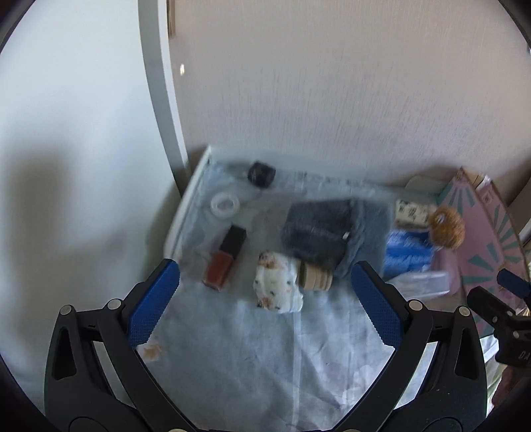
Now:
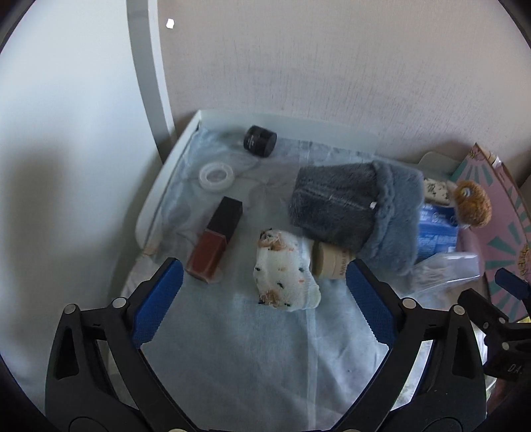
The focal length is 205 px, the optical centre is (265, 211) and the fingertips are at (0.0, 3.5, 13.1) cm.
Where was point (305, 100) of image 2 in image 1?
[300, 137]
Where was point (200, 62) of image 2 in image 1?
[209, 104]
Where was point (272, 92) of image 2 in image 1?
[271, 131]
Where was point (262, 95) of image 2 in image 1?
[263, 133]
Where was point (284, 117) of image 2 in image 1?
[282, 153]
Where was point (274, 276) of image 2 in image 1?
[268, 287]
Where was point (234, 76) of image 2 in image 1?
[239, 118]
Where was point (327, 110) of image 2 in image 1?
[320, 145]
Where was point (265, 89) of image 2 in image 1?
[266, 128]
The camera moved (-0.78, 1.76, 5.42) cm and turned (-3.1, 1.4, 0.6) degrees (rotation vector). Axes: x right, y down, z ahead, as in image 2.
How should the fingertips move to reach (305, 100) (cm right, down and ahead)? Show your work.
In image 1: (300, 137)
Lens distortion: too large to triangulate
Estimated depth ≈ 24.4 cm
Right of the camera ≈ 5.4 cm
Down from the camera ≈ -14.9 cm
Offset = (right, down, depth) - fingertips = (5.4, -14.9, 24.4) - (0.0, 3.5, 13.1) = (5.4, -18.4, 11.3) cm
Would closing now pinch that exact spot? no
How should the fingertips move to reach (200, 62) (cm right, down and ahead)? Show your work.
In image 1: (209, 104)
Lens distortion: too large to triangulate
Estimated depth ≈ 20.0 cm
Right of the camera ≈ -8.4 cm
Down from the camera ≈ -19.0 cm
Offset = (right, down, depth) - fingertips = (-8.4, -19.0, 20.0) - (0.0, 3.5, 13.1) = (-8.4, -22.5, 6.9) cm
Would closing now pinch that exact spot? no
